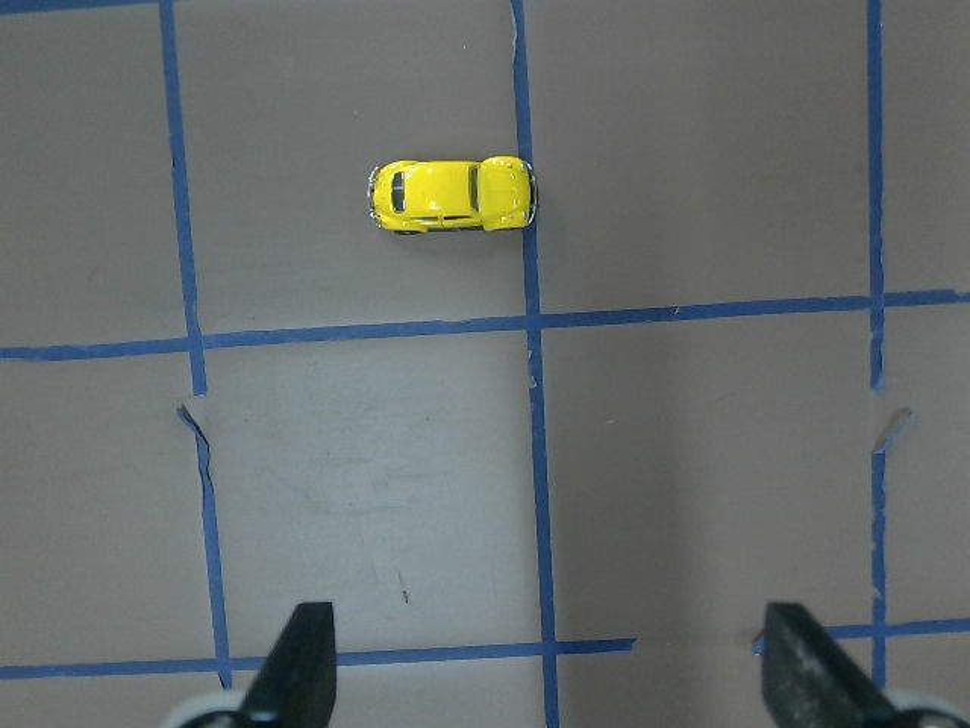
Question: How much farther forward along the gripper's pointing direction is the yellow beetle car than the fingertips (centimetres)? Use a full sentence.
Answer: The yellow beetle car lies ahead of the gripper tips, along the gripper axis, by 30.4 centimeters.

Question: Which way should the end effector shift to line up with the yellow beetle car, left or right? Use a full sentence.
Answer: Measured against the claw, the yellow beetle car lies left.

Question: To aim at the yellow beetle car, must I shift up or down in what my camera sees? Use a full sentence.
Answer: To point right at the yellow beetle car, the image-frame shift for the gripper is up.

